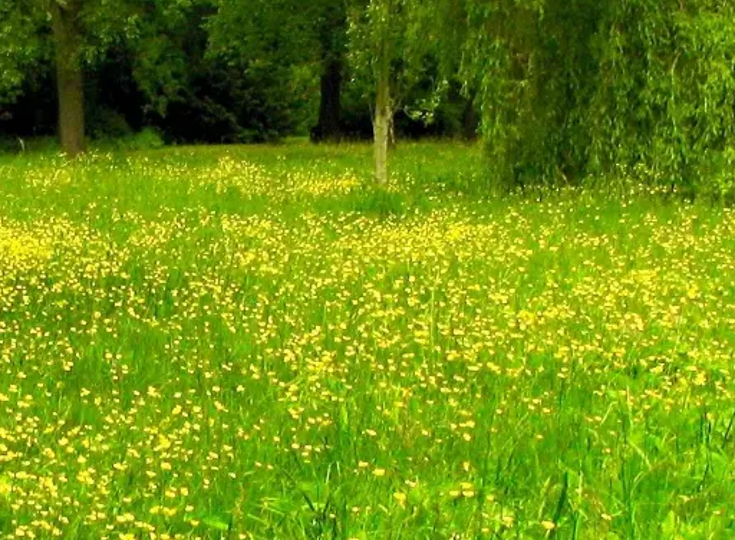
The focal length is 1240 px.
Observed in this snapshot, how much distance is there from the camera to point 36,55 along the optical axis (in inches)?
1123

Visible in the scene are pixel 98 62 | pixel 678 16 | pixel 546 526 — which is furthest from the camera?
pixel 98 62

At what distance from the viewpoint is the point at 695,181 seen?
14883mm

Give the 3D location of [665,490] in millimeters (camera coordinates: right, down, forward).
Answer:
(1195, 884, 5001)

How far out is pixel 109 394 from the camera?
635 cm

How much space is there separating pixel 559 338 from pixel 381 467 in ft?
8.00

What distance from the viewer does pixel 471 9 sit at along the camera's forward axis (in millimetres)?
16488

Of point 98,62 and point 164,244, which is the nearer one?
point 164,244

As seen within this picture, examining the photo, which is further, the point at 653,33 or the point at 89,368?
the point at 653,33

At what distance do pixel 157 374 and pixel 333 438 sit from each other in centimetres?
146

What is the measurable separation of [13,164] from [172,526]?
18648mm

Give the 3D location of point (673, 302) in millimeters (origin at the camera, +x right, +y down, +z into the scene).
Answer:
(2065, 217, 8380)

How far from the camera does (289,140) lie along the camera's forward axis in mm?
42370

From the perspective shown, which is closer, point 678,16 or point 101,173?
point 678,16

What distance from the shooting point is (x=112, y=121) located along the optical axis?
39.8 metres

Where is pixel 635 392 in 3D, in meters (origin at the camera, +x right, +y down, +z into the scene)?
(1.37, 0.63, 6.38)

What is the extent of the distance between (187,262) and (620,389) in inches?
195

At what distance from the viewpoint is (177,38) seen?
3822 centimetres

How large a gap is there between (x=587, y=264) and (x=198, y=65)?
106ft

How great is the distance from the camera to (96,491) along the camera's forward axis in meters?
4.83

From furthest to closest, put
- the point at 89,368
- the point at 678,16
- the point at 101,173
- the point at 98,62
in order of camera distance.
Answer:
1. the point at 98,62
2. the point at 101,173
3. the point at 678,16
4. the point at 89,368

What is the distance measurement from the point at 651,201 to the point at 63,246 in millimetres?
6772

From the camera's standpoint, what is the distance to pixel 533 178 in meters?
16.4
